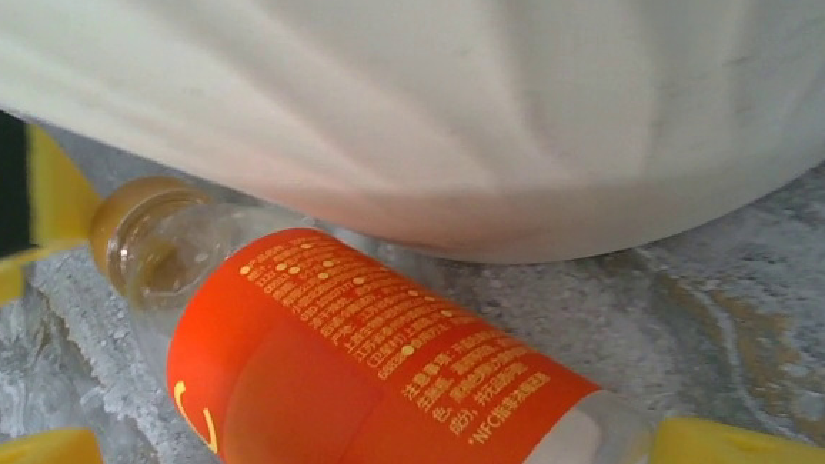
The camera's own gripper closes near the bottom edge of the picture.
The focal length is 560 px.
Operator: What's the left-right separation from the fingertips to the bottle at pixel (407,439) (meters)?
Robot: 0.005 meters right or so.
Operator: How far is the orange label from my fingertips (meters)?
Robot: My estimate: 0.008 meters.
